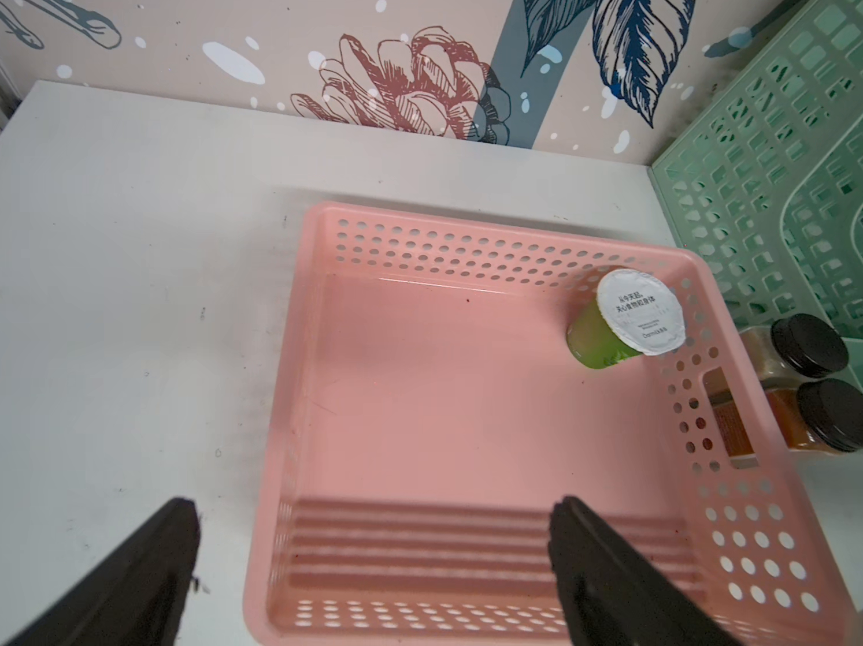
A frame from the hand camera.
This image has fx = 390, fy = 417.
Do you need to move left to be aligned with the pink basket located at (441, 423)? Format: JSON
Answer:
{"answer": false}
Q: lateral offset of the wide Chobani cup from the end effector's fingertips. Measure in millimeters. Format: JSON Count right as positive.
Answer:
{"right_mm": 200}
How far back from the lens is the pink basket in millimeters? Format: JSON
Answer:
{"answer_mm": 318}
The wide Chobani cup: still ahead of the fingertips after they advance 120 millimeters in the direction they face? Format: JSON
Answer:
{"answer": true}
